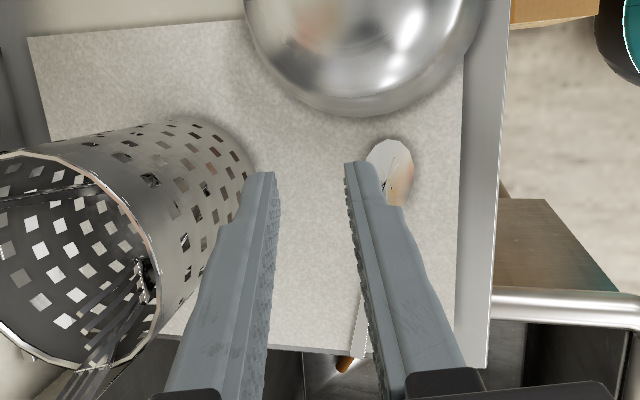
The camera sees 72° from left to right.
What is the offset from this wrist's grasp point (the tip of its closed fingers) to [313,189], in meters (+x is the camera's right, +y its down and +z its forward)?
(-0.001, -0.002, 0.139)

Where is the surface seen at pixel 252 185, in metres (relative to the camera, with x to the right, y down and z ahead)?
(-0.023, -0.005, 0.153)

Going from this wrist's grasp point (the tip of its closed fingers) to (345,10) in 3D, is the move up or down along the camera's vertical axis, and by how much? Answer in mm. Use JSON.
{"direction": "up", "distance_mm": 86}

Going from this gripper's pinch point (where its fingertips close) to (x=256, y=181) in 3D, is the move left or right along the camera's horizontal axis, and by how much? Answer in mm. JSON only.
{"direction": "left", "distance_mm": 19}

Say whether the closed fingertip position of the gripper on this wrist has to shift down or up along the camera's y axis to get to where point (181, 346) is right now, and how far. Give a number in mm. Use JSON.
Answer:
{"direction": "down", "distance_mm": 34}

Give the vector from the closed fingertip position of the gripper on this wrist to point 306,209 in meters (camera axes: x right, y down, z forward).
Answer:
(-0.006, 0.012, 0.145)

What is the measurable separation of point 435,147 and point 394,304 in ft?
0.67

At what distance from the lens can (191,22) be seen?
0.29m

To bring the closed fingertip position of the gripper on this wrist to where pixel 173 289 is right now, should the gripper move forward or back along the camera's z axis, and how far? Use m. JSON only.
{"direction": "forward", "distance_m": 0.034}

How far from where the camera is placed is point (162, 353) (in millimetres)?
464

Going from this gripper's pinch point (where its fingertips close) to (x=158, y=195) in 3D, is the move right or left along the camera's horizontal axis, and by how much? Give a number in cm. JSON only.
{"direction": "left", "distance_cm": 7.0}

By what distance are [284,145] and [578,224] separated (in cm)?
121.2

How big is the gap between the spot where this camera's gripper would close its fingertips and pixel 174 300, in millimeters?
91

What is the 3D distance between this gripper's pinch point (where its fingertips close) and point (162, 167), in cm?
9.0

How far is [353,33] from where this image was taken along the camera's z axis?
0.710 ft

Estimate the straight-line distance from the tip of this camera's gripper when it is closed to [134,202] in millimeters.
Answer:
77

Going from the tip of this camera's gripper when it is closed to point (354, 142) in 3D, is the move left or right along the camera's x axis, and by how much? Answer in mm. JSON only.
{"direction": "right", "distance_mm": 26}

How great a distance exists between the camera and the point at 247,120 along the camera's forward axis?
0.992ft

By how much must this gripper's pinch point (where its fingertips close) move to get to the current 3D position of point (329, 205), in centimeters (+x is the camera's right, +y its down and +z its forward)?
(1.0, 0.9, 14.0)

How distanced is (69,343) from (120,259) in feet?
0.24
